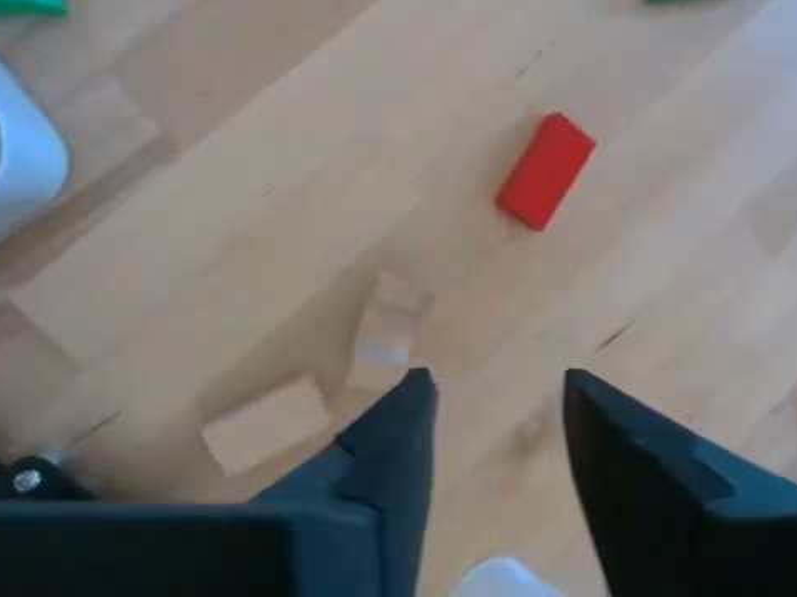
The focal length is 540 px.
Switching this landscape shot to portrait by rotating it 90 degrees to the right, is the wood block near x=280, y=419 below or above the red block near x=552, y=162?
above

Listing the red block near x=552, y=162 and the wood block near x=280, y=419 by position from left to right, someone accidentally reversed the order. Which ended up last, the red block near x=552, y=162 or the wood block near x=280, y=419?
the wood block

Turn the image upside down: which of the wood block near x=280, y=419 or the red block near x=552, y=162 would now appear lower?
the red block

